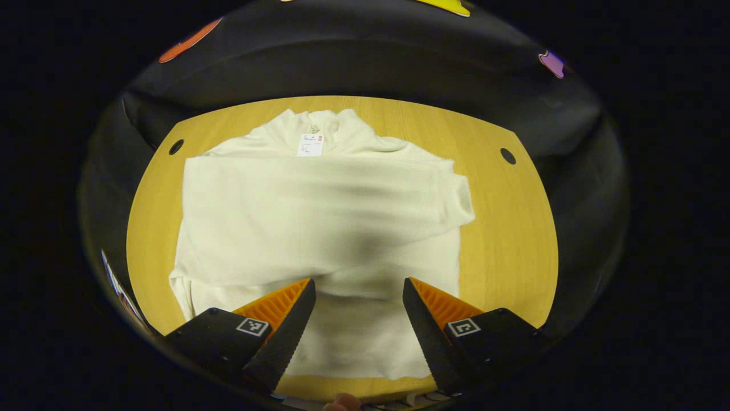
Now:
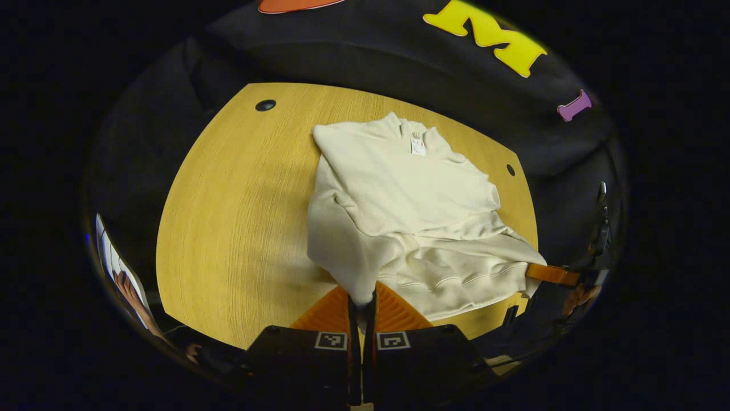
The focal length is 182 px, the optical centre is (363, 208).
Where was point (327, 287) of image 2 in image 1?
hidden
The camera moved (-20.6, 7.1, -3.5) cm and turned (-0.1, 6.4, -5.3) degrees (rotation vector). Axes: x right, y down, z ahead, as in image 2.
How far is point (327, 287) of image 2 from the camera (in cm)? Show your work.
Same point in image 1: hidden, so can't triangulate
Depth by eye ≈ 21.0 cm
